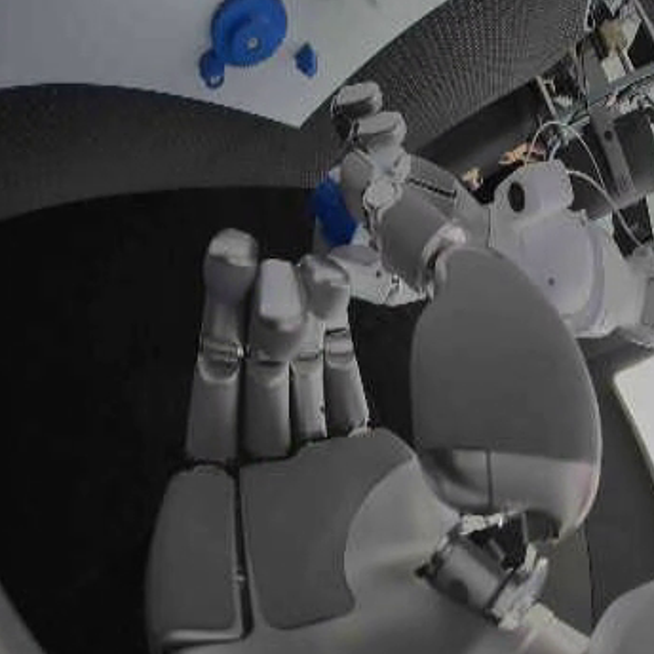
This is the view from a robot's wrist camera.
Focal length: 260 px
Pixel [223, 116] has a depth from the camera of 231 mm.
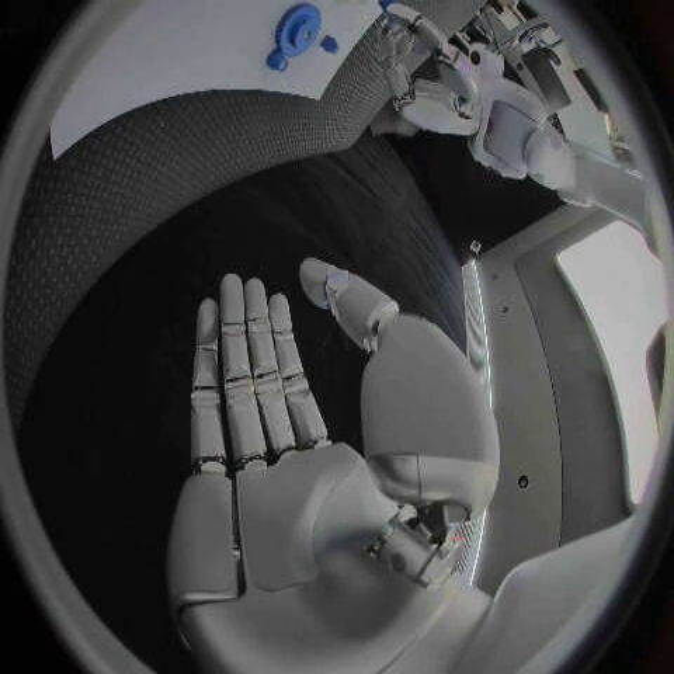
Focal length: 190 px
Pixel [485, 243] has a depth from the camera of 2108 mm.
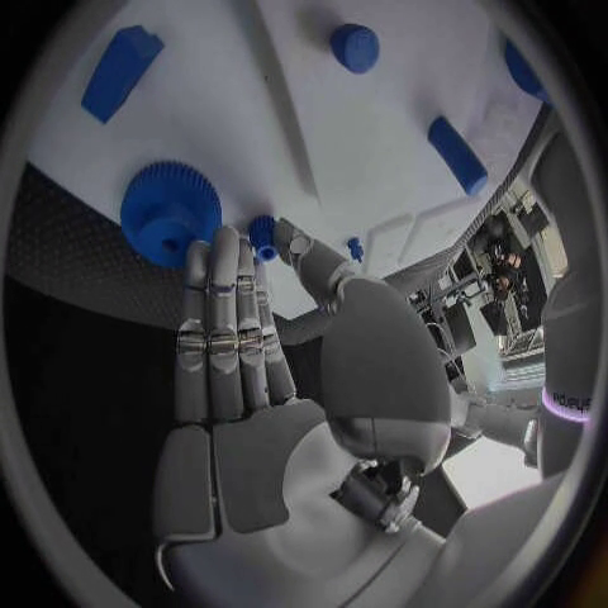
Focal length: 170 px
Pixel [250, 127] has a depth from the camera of 62 mm.
